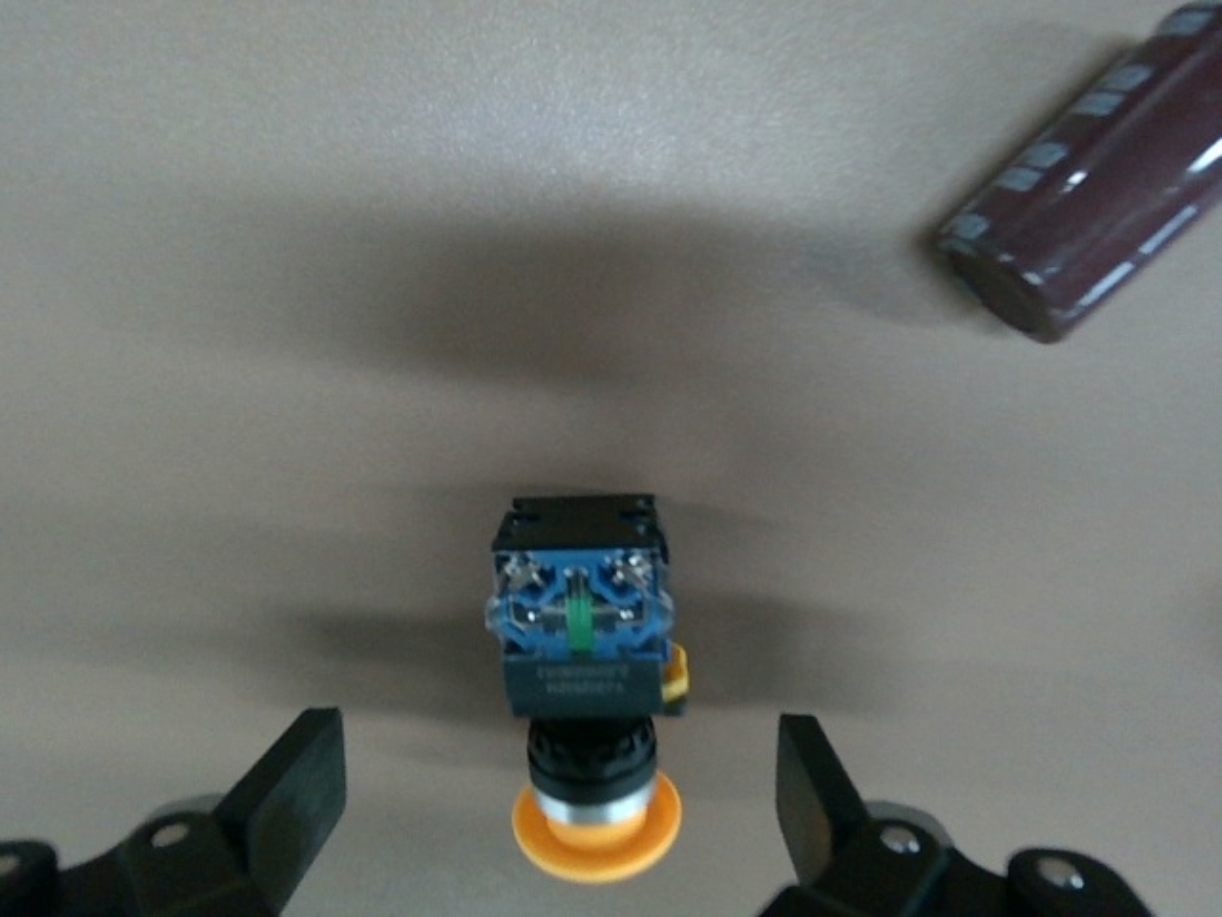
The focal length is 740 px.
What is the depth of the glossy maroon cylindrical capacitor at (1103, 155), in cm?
12.8
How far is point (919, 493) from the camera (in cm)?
16.5
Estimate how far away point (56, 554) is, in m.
0.17
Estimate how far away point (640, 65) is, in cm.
13.8
